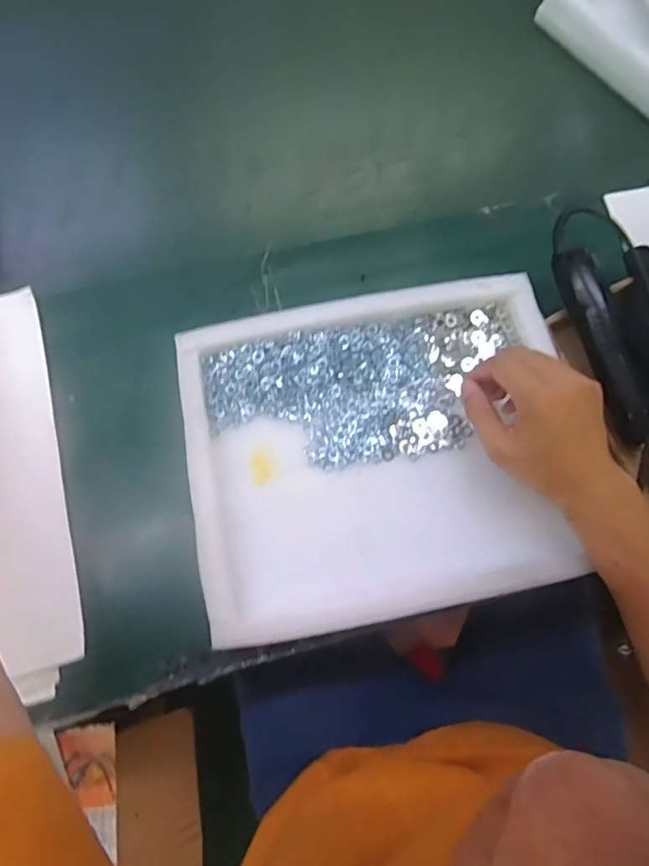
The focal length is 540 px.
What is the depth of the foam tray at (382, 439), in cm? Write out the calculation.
Edges: (181, 410), (557, 352)
True span ≈ 35.7 cm
Span in pixels = √((557 − 181)² + (410 − 352)²) = 380 px
Depth = focal length × true span ÷ span in pixels = 540 × 35.7 ÷ 380 = 50.7 cm
